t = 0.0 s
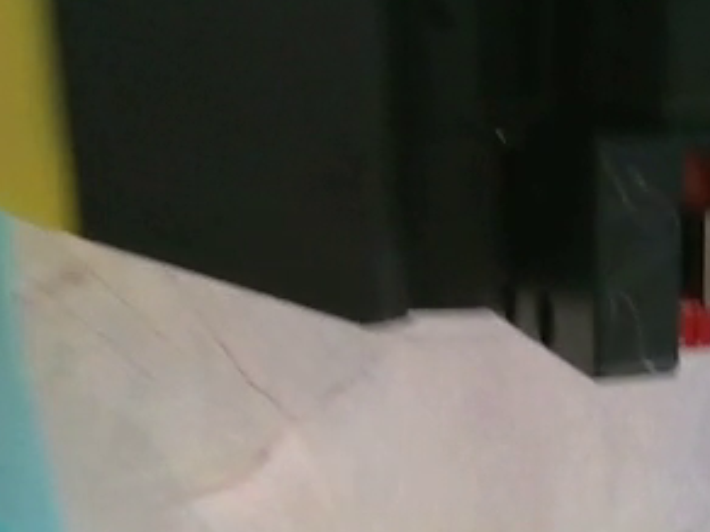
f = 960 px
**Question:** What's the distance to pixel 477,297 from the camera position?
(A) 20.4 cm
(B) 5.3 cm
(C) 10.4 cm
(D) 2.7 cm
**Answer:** C

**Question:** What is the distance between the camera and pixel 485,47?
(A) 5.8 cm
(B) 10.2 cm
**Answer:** B

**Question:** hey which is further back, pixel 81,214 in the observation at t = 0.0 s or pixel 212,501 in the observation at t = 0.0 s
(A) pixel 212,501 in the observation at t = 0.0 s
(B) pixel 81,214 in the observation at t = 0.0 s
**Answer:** A

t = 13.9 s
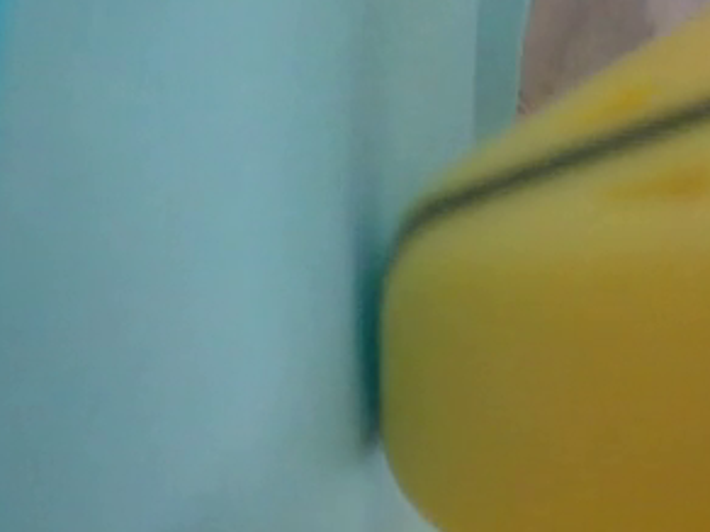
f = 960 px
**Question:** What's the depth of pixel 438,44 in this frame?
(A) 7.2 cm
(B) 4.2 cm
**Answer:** A

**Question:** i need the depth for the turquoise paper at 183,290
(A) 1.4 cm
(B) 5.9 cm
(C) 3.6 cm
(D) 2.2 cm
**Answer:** B

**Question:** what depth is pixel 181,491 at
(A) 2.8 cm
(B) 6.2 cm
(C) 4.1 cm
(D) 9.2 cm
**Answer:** B

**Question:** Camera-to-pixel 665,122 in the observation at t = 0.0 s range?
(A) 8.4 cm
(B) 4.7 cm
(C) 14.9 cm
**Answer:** A

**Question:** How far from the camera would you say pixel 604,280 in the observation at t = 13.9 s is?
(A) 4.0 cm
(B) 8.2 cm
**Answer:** A

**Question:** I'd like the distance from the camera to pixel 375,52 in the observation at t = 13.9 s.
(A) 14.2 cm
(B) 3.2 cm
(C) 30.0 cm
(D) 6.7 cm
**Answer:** D

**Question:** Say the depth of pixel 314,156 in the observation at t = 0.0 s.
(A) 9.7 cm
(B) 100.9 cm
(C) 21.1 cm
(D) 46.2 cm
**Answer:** A

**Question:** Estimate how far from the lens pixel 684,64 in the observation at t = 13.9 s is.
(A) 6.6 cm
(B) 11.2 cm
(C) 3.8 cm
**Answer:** A

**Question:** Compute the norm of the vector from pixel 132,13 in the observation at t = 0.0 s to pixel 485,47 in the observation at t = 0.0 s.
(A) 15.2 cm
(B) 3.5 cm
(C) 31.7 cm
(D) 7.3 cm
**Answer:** B

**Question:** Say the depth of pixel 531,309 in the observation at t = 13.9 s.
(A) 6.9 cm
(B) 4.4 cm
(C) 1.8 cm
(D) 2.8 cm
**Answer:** B

